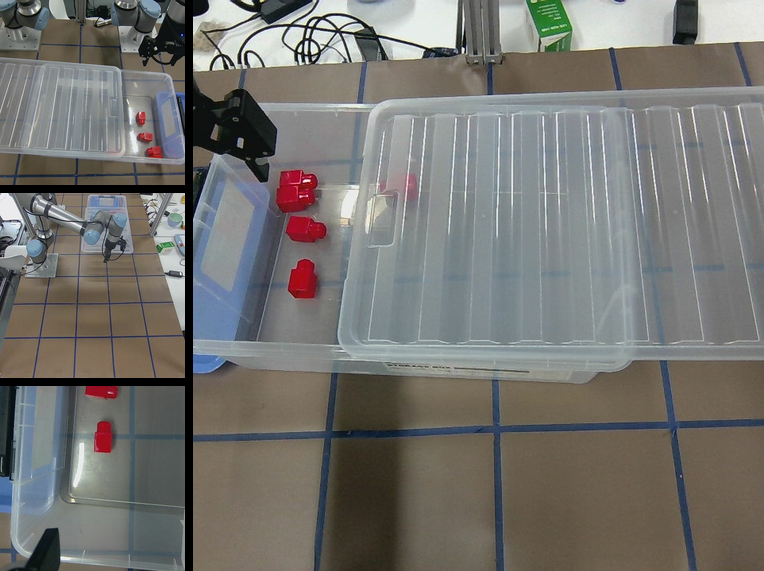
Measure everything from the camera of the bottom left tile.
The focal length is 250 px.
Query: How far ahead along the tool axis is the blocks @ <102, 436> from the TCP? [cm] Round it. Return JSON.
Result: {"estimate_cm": 30}
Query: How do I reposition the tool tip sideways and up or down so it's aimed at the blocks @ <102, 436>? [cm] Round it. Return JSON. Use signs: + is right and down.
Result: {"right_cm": -4, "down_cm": -3}
